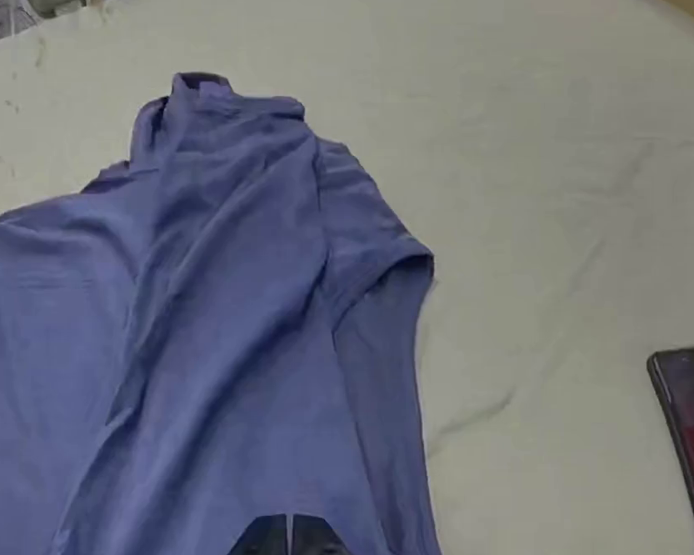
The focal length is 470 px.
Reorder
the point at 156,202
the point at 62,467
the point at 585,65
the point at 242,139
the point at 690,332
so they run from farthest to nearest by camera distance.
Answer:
the point at 585,65 → the point at 242,139 → the point at 156,202 → the point at 690,332 → the point at 62,467

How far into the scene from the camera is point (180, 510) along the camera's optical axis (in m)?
0.189

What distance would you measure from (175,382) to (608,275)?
27.5cm

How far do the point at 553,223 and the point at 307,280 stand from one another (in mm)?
179

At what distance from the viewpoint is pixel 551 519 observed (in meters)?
0.191

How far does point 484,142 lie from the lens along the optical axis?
38.0cm

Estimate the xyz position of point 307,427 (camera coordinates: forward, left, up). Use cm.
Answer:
(21.8, 1.8, -7.1)

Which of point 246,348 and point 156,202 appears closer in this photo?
point 246,348

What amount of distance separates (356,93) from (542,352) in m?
0.303

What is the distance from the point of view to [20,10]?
151.3cm

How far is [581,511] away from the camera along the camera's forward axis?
0.192 metres

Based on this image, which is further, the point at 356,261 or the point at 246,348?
the point at 356,261

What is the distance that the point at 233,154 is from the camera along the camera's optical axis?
0.352 meters

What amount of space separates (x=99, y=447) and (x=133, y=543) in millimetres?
54

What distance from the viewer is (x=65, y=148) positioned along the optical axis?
16.22 inches

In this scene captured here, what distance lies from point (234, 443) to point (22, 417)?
0.435 feet

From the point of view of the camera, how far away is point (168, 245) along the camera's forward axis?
11.51 inches

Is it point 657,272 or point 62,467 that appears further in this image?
point 657,272

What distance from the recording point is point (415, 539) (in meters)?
0.185

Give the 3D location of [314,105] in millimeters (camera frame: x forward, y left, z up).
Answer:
(426, 28, 162)

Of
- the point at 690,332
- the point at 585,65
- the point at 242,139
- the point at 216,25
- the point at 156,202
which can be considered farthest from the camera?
the point at 216,25

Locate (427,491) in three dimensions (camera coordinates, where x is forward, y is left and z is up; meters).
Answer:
(0.202, -0.039, -0.098)

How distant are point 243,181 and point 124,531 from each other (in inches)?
9.62
